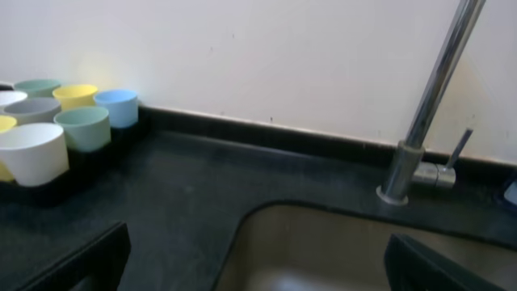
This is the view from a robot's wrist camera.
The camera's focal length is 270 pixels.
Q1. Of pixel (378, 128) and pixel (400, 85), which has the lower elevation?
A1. pixel (378, 128)

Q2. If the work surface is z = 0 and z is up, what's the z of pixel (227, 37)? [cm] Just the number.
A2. 19.6

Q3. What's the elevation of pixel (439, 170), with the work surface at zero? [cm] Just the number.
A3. 5.7

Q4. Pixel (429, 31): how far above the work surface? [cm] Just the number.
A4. 23.6

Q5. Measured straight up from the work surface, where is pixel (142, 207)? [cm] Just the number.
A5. 0.0

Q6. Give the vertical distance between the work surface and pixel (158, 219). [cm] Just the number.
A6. 0.0

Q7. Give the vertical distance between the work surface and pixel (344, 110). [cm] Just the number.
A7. 9.5

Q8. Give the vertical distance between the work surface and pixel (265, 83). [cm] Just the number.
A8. 12.4

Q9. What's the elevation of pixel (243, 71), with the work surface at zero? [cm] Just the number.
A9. 14.0

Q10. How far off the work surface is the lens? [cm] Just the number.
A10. 27.4

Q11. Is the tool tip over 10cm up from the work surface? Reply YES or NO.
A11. YES

